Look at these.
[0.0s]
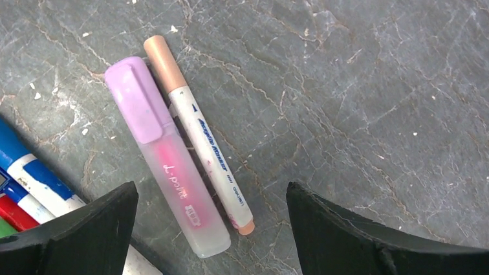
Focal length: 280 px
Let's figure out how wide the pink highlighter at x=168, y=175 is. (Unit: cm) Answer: 2.2 centimeters.
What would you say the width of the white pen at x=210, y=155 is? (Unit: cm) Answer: 1.2 centimeters.
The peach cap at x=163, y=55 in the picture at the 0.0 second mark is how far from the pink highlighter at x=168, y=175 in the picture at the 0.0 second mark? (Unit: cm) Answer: 6.4 centimeters.
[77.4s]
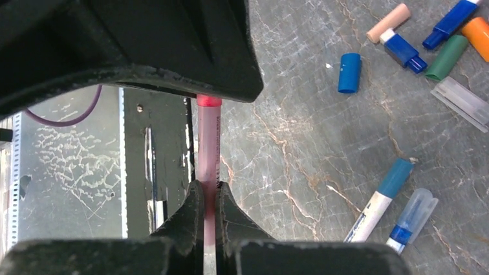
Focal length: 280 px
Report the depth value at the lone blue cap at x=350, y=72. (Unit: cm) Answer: 23.1 centimeters.
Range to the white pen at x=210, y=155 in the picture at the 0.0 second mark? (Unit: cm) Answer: 15.8 centimeters.
